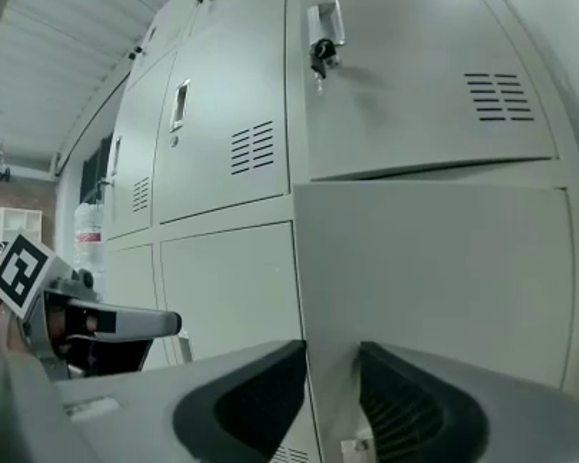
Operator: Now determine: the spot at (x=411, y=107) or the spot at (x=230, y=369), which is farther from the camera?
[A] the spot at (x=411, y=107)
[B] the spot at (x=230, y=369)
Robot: A
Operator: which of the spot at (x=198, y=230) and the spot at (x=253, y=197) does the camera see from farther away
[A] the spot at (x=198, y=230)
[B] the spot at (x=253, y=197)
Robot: A
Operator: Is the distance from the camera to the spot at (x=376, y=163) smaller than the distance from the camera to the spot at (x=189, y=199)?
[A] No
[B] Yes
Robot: B
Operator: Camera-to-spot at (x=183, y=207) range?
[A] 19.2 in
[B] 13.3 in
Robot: B
